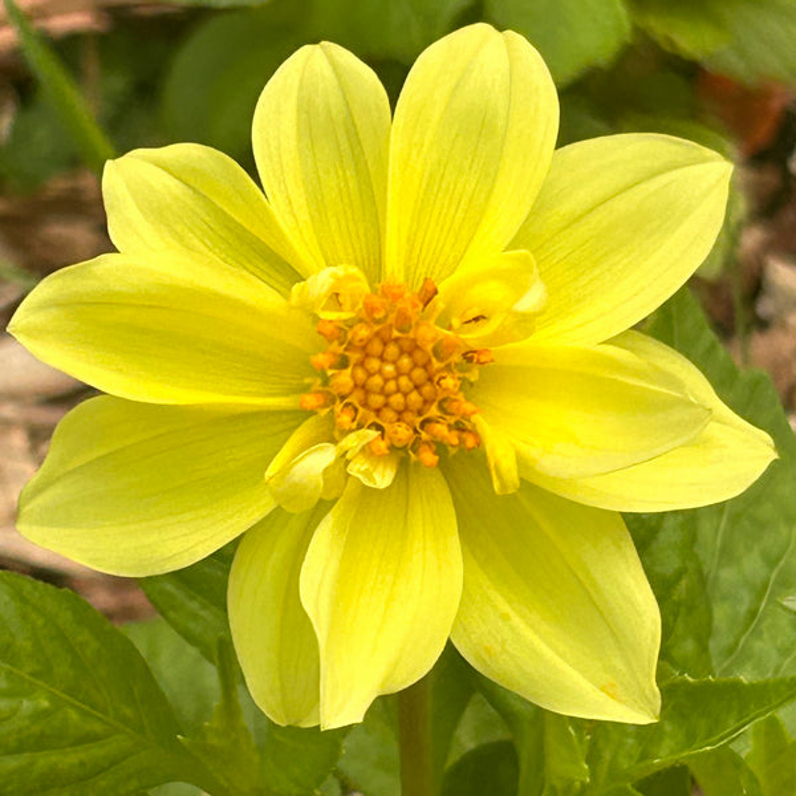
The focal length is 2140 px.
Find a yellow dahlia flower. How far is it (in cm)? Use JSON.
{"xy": [394, 381], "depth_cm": 23.6}
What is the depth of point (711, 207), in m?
0.234
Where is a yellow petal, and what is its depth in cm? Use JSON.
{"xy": [169, 331], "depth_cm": 23.1}
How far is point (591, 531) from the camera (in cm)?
23.0
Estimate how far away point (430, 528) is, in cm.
22.9
